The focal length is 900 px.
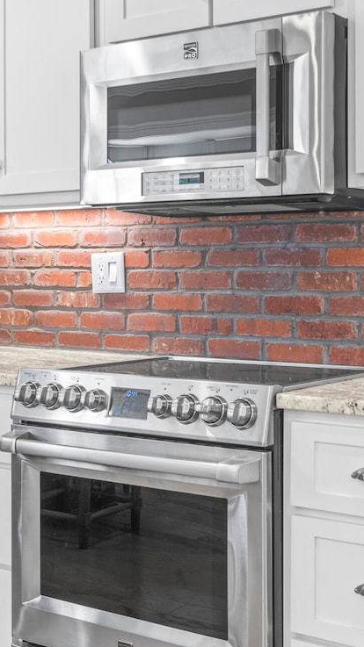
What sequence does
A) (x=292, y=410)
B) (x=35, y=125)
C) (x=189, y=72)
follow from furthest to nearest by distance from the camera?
1. (x=35, y=125)
2. (x=189, y=72)
3. (x=292, y=410)

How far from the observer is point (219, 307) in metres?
2.81

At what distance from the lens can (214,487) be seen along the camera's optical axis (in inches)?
80.6

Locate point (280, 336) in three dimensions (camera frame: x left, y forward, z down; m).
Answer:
(-0.29, 2.69, 0.04)

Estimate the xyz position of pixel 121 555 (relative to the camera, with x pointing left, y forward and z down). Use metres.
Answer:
(0.15, 2.23, 0.57)

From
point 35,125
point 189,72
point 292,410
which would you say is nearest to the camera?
point 292,410

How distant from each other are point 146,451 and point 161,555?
0.25 metres

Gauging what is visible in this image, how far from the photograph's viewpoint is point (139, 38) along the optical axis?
2528 mm

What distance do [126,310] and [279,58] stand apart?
1.12 metres

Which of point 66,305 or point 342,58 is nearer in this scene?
point 342,58

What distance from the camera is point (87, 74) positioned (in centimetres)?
255

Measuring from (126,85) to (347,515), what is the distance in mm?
1308

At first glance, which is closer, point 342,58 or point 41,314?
point 342,58

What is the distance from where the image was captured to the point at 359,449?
192 centimetres

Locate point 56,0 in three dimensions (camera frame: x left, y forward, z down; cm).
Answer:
(38, 272, -98)

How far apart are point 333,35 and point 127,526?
51.0 inches

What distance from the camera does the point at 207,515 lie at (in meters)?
2.08

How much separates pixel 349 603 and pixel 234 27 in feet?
4.65

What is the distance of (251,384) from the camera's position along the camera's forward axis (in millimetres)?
2014

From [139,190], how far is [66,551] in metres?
0.98

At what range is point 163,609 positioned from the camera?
2156 mm

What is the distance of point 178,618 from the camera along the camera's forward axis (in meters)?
2.13

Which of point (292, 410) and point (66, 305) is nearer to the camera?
point (292, 410)
